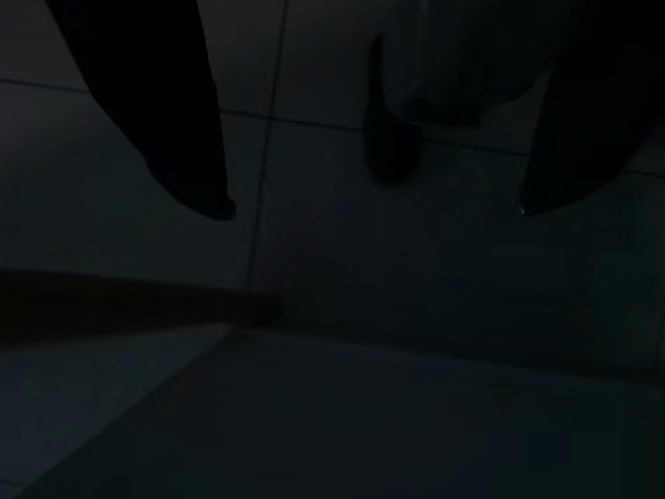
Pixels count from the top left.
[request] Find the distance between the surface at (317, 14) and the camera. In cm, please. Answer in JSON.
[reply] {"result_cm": 61.3}
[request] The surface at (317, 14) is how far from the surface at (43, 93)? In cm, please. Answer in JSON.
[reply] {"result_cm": 37.7}
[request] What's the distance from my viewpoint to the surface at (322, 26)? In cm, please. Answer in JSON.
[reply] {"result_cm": 61.4}
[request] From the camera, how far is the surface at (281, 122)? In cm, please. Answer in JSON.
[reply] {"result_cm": 62.6}
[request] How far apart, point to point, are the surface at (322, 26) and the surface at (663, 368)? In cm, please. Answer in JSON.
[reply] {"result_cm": 62.7}
